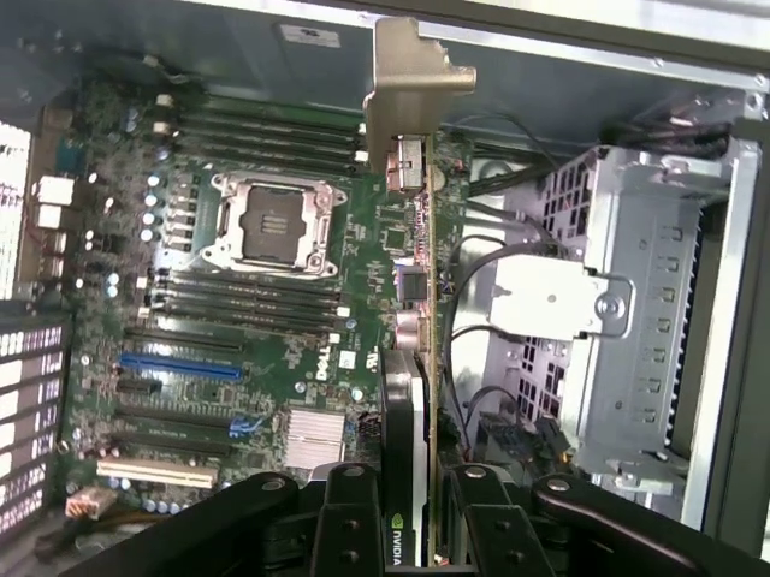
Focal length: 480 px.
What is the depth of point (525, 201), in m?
0.39
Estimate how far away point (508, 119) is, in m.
0.33
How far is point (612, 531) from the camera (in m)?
0.09
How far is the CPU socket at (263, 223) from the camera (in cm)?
35.8
